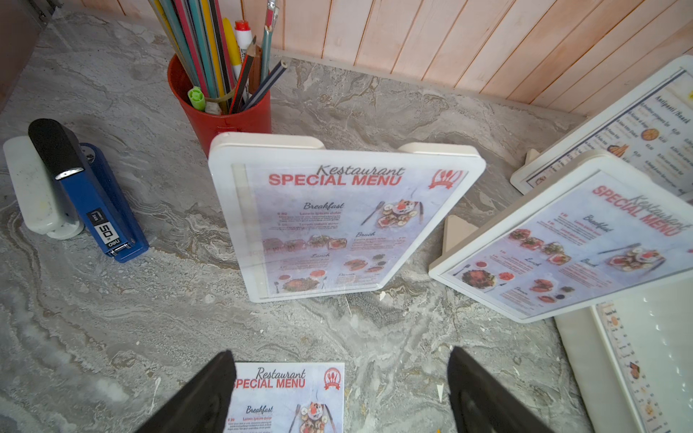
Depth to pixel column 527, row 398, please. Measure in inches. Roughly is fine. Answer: 13 inches
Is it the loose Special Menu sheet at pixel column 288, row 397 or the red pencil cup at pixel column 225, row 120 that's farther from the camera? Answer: the loose Special Menu sheet
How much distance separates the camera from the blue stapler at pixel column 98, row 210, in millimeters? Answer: 245 millimeters
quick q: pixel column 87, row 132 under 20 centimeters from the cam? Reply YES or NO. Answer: NO
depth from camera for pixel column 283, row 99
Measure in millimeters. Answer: 383 millimeters
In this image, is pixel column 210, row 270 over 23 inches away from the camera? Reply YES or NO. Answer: NO
